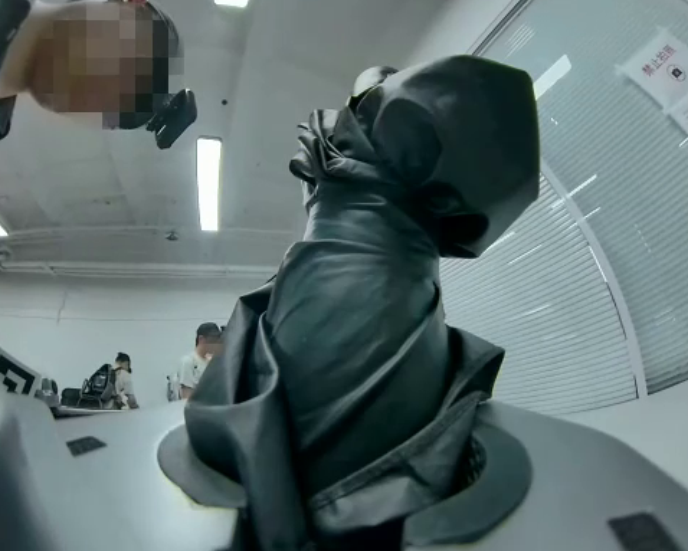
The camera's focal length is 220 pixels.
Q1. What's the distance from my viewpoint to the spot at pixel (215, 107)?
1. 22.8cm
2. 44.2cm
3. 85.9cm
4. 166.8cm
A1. 4

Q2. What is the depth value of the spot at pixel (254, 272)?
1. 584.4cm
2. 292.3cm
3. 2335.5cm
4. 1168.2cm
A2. 2

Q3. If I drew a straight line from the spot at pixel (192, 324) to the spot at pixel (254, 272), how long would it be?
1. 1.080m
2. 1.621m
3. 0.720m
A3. 1

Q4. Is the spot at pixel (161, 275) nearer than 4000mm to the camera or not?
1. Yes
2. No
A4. 1

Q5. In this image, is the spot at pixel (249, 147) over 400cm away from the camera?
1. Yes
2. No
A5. 2

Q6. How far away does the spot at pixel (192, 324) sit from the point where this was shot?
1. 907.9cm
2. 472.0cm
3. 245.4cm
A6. 3

